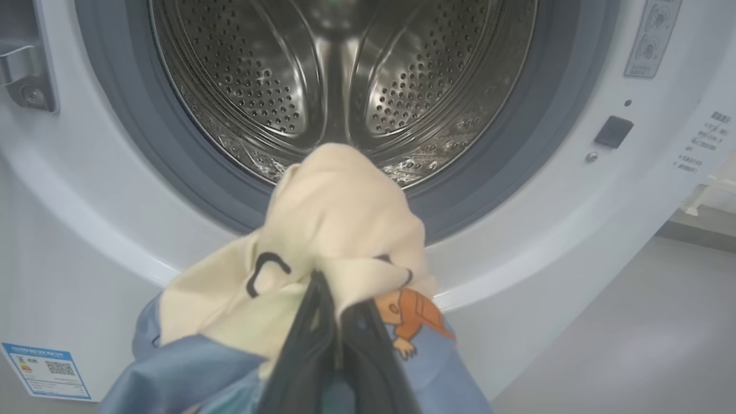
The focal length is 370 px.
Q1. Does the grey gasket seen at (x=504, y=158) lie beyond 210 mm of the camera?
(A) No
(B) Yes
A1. B

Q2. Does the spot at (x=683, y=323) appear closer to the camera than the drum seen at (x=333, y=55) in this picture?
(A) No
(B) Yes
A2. A

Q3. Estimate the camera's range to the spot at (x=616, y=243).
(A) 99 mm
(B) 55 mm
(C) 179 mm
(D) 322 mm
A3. D

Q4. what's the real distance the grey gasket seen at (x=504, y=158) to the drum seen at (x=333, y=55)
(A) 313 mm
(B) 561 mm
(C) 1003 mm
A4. A

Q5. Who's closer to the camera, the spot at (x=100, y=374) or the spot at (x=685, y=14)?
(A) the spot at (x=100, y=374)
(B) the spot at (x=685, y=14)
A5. B

